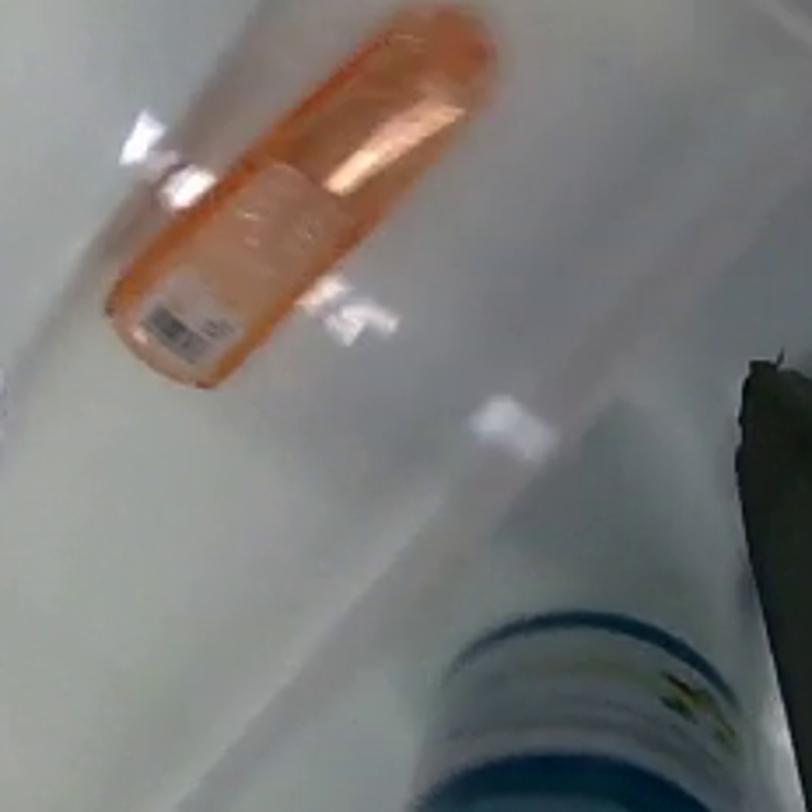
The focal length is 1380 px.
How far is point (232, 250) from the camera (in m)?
0.243
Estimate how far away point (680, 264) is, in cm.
23.9
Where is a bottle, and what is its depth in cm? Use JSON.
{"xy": [222, 274], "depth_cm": 24.5}
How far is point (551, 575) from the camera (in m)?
0.264
